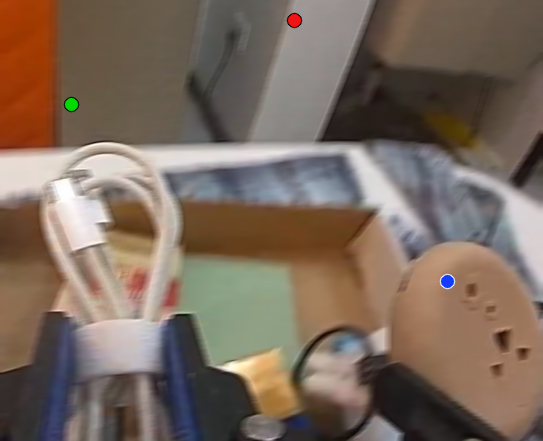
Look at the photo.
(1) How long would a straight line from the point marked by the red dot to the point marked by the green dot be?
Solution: 56.0 cm.
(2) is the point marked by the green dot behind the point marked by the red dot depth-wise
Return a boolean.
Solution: False
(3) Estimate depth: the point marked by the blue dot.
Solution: 16.5 cm.
